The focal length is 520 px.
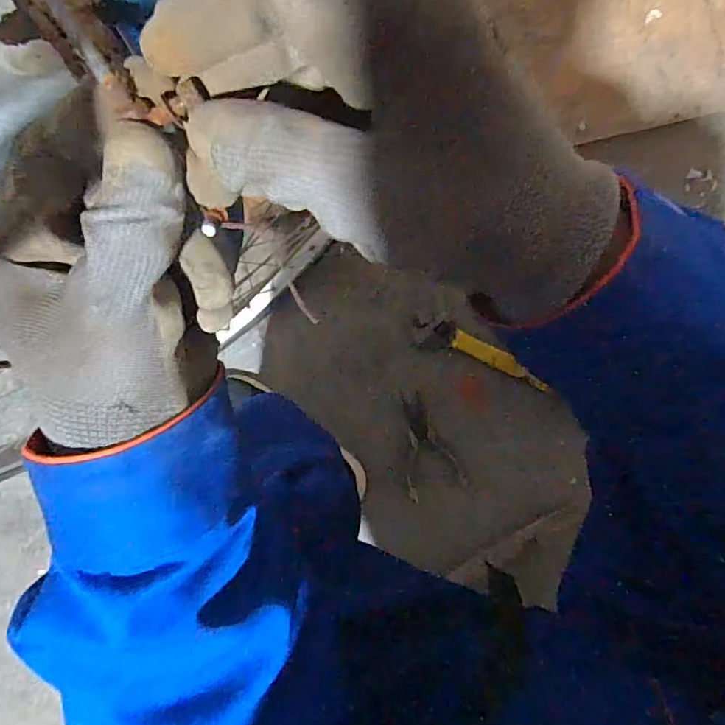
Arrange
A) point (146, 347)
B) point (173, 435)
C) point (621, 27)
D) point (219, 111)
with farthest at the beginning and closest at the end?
point (621, 27) > point (173, 435) > point (146, 347) > point (219, 111)

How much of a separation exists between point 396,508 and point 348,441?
0.394 ft

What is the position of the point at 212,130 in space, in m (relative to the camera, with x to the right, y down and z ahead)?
(-0.047, -0.073, 0.155)

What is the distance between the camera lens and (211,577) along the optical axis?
0.225 meters

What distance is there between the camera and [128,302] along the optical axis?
0.164 meters

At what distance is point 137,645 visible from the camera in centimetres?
21.0

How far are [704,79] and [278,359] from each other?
71.9 centimetres

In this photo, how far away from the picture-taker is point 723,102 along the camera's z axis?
675mm

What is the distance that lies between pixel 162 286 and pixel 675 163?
2.627 ft

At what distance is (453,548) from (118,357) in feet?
2.309

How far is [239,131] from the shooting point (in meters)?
0.151

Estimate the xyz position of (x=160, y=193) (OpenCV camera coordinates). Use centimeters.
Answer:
(-6.6, -5.5, 16.3)

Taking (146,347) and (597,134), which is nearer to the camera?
(146,347)

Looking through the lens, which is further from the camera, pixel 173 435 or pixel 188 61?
pixel 173 435

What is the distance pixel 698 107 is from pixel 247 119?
0.778 metres

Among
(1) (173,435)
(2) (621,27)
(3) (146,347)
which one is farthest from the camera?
(2) (621,27)

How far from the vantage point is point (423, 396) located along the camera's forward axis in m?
0.784

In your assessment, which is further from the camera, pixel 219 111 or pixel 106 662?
pixel 106 662

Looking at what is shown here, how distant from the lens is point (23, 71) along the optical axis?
0.202m

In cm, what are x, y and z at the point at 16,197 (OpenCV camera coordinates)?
(-11.1, -5.3, 16.0)

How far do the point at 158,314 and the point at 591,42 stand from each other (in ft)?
2.552

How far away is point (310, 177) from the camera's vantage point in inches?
5.78

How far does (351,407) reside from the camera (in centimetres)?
80.1
